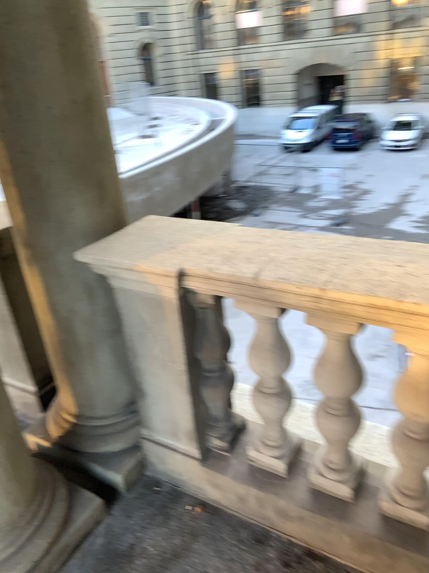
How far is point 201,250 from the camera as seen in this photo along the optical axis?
4.56 feet

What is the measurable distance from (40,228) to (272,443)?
108 centimetres

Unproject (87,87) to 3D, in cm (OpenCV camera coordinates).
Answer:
(-40, -62, 151)

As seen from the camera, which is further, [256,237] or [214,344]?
[214,344]

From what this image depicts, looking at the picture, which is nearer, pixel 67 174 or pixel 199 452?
pixel 67 174

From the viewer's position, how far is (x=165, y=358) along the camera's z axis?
63.3 inches

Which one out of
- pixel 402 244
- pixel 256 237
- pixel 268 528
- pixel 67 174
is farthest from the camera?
pixel 268 528

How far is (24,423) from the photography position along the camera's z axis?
2197mm

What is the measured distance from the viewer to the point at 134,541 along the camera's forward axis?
166 cm

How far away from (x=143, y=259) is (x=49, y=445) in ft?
3.54

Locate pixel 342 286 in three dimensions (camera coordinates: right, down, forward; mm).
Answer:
(307, 15, 1134)

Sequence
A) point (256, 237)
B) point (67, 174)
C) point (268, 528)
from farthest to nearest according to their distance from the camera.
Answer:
point (268, 528) → point (67, 174) → point (256, 237)

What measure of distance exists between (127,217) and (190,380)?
88cm

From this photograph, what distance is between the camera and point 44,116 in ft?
4.76

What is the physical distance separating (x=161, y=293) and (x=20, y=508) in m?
0.83

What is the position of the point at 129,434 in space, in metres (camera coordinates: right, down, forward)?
(-0.34, 0.63, 1.95)

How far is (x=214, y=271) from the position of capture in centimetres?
130

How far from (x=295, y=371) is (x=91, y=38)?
53.6 inches

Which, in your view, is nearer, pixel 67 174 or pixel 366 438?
pixel 67 174

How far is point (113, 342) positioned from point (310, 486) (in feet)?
2.87

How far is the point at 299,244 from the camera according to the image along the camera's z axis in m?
1.35

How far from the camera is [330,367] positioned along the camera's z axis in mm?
1361

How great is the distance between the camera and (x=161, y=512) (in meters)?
1.77
